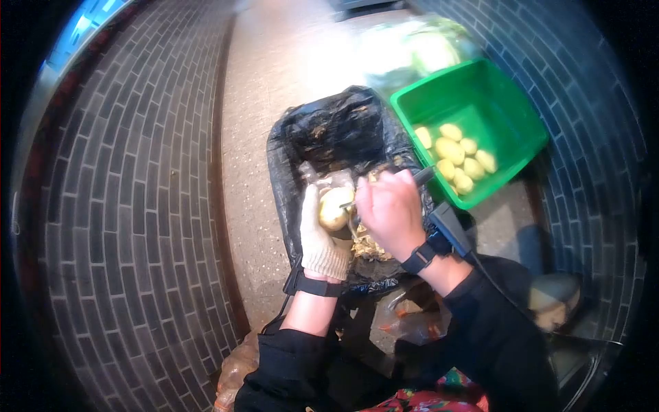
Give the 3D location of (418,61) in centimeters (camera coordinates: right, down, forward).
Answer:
(31.8, -54.2, 58.8)

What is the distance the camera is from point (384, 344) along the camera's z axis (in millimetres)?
720

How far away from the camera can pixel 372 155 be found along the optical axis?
2.476 ft

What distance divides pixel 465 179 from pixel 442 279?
55.8 centimetres

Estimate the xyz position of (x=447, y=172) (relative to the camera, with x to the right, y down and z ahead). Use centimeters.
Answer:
(41.0, -12.9, 66.2)

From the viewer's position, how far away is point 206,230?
817 mm

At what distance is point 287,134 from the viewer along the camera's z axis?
0.60 metres

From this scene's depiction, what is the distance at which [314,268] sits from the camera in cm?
28.1

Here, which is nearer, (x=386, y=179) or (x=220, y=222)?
(x=386, y=179)

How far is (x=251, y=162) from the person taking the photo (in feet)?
3.28

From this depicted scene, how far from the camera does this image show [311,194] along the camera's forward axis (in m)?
0.29

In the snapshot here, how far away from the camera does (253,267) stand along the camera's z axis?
2.960 feet

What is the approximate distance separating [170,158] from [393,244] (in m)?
0.91

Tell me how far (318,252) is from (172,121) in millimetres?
973

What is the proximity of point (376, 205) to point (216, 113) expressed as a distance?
126.2 cm

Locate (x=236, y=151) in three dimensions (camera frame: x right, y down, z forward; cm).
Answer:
(-52.2, -31.2, 103.6)

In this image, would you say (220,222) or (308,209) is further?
(220,222)

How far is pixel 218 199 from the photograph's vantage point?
3.123 feet

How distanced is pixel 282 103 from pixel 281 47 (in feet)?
1.85

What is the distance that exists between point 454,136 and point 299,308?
0.77 m
